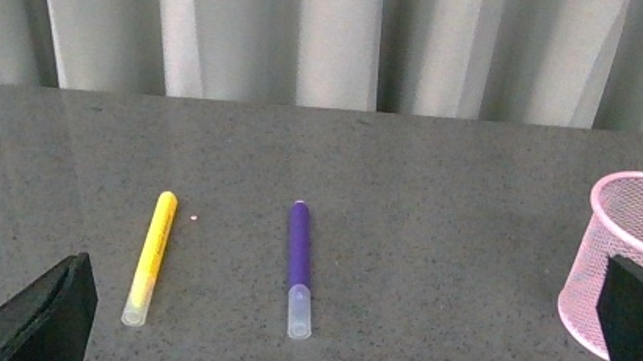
Query: Estimate depth: the purple pen. Tell me briefly.
Result: Roughly 17.8 inches from the viewpoint.
Query: Sideways adjustment for the yellow marker? Tell me briefly.
Result: Probably 4.1 inches to the left.
Query: Would a 19 inches advance of the TCP along its approach vector fall short of the yellow marker? True or false?
Result: false
